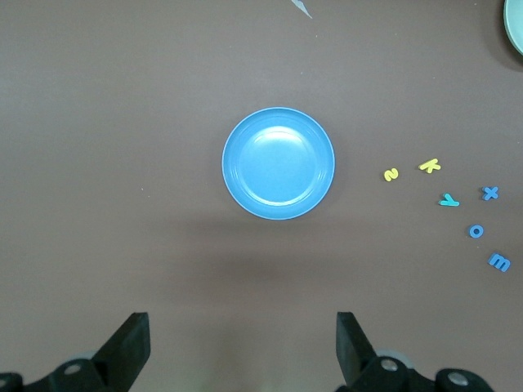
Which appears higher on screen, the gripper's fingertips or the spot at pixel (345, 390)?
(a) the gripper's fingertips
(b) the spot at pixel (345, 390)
(a)
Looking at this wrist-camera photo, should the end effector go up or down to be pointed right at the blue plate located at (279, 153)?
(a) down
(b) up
(b)
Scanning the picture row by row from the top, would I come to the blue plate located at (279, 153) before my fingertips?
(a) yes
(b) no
(a)
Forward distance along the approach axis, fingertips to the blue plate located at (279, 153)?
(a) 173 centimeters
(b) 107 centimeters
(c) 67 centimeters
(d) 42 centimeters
(d)
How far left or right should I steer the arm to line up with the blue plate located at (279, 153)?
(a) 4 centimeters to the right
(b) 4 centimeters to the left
(a)
